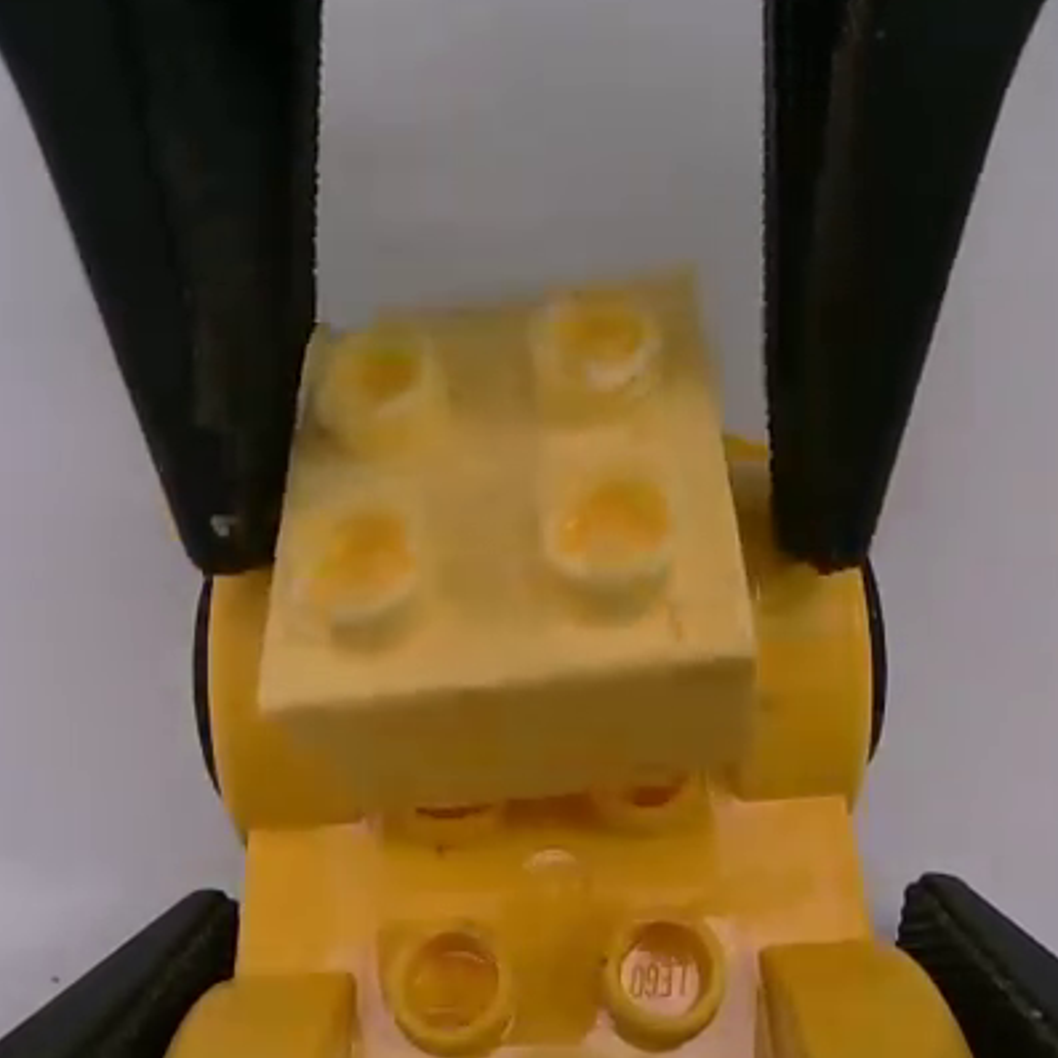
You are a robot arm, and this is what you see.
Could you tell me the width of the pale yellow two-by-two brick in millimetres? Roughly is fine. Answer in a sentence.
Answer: The span of the pale yellow two-by-two brick from edge to edge is 32 millimetres.
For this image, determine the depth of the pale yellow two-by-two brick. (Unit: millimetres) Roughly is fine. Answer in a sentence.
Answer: The estimated depth of the pale yellow two-by-two brick from the camera is 72 millimetres.
